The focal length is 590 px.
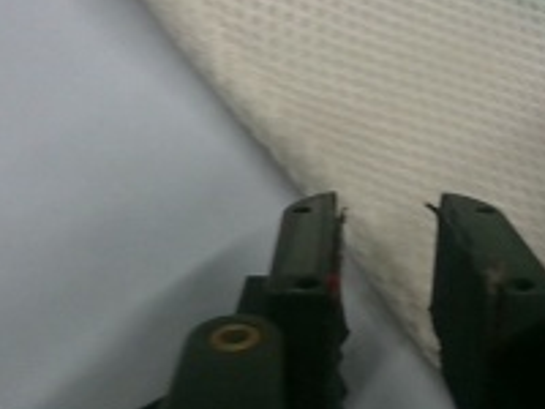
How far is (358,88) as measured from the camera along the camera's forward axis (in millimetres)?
148

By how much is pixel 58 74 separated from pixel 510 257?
0.375 ft

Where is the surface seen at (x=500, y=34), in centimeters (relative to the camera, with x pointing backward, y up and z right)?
(-15.9, 4.7, 6.3)

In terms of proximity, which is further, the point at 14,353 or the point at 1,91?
the point at 1,91

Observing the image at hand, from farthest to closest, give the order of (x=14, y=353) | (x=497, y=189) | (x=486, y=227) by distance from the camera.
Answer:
(x=497, y=189)
(x=14, y=353)
(x=486, y=227)

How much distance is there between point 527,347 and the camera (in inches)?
2.76

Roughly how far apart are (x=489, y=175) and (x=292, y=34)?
0.060 meters

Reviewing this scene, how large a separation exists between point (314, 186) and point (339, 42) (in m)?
0.042

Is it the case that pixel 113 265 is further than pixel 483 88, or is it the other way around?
pixel 483 88

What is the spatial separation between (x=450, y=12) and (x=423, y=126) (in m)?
0.038

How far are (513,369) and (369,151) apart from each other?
3.08 inches

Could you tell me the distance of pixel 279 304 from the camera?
7.1 cm

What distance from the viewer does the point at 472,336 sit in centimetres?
7.5

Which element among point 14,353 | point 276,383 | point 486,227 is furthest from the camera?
point 14,353

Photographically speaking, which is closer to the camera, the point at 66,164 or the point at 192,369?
the point at 192,369

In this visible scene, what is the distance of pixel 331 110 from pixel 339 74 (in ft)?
0.035

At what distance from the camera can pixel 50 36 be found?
0.151m

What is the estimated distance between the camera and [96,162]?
0.454 feet

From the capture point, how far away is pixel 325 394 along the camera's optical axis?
0.074 meters

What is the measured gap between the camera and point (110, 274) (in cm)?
12.8

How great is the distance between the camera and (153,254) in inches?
5.12

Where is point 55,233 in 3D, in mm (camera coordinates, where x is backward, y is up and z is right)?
(-130, -6, -45)

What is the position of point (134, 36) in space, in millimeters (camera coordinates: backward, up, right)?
(-153, 42, -34)
